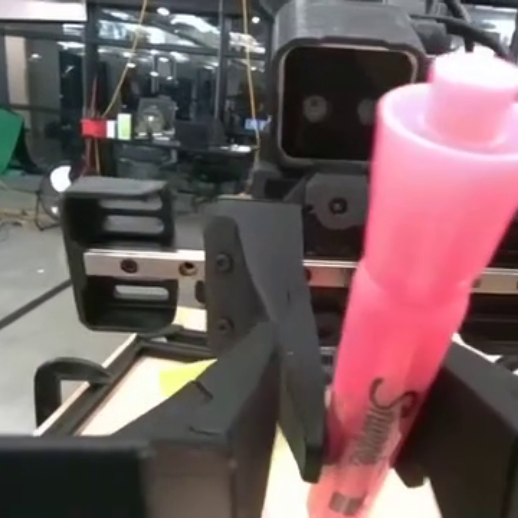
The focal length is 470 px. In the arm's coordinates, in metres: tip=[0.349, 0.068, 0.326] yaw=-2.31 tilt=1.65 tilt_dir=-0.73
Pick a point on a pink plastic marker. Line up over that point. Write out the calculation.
Pink plastic marker: pixel (462, 141)
Where the gripper would land: (341, 369)
Error right in the image ≈ 0.006 m
Error up in the image ≈ -0.047 m (measured in the arm's xy plane; from this camera angle, the point appears above the landing spot)
Image right, in the arm's axes = (cos(yaw), sin(yaw)) = (cos(-2.31), sin(-2.31)) = (-0.674, -0.739)
Image up, in the arm's axes = (-sin(yaw), cos(yaw)) = (0.739, -0.674)
Move = error right × image right + error up × image up = 0.006 × (-0.674, -0.739) + (-0.047) × (0.739, -0.674) = (-0.039, 0.027) m
Target = tip + move = (0.349, 0.068) + (-0.039, 0.027) = (0.310, 0.095) m
Length of the move = √((-0.039)² + 0.027²) = 0.047 m
Lined up to begin with (within 0.02 m)? 0.047 ≥ 0.02, so no
